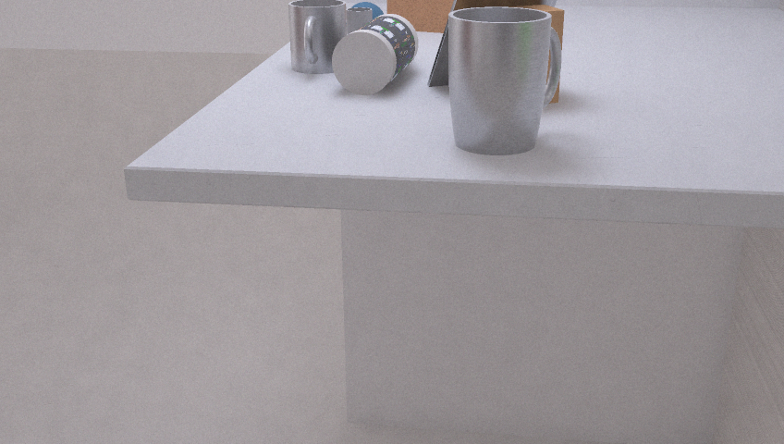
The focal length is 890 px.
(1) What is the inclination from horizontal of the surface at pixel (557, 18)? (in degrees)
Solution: approx. 90 degrees
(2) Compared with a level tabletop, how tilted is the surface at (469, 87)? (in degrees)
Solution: approx. 87 degrees
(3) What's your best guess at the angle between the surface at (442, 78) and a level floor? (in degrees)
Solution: approx. 54 degrees
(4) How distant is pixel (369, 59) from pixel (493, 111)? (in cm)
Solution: approx. 24 cm
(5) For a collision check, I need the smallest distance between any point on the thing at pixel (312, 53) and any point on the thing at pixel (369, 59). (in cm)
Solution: approx. 2 cm
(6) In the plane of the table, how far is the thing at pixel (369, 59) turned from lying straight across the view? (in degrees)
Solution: approx. 76 degrees
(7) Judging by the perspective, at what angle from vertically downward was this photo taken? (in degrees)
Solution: approx. 68 degrees
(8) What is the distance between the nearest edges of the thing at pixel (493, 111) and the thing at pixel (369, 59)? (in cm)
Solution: approx. 15 cm
